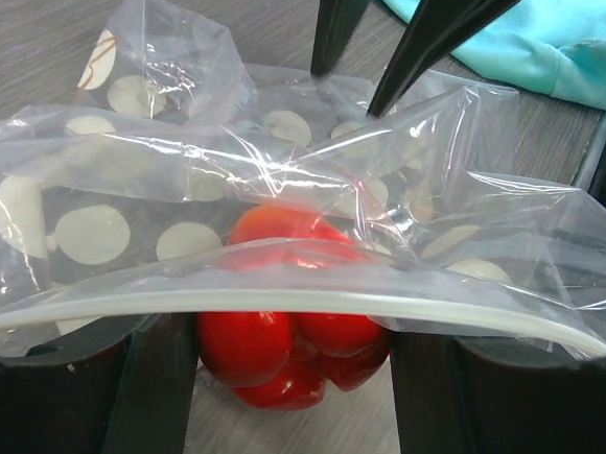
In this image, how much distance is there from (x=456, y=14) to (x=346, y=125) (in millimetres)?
118

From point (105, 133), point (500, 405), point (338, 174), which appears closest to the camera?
point (500, 405)

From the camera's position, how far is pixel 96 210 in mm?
186

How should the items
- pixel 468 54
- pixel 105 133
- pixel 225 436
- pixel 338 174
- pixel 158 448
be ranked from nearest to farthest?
pixel 158 448 < pixel 225 436 < pixel 105 133 < pixel 338 174 < pixel 468 54

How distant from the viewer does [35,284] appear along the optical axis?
0.165 m

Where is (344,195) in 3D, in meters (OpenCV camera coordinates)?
(0.022, -0.017, 0.222)

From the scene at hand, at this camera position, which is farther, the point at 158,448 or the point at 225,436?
the point at 225,436

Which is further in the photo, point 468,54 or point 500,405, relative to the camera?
point 468,54

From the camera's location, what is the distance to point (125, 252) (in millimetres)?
181

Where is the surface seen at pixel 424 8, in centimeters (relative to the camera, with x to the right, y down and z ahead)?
(4.1, -7.4, 13.8)

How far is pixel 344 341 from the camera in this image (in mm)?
111

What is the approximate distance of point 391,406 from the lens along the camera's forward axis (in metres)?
0.179

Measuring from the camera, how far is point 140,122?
0.688 ft

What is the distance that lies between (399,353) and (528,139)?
253 millimetres

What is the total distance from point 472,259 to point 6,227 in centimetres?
22.6

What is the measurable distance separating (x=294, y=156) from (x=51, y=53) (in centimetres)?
13.8

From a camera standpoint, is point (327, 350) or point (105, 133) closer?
point (327, 350)

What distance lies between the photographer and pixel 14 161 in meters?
0.180

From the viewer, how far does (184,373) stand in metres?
0.117

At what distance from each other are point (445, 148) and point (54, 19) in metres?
0.240

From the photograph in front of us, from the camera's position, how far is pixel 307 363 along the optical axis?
129 millimetres

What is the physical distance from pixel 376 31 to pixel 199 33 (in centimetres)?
13.5

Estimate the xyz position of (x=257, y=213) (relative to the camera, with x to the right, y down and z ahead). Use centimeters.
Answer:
(-1.6, -0.5, 14.8)
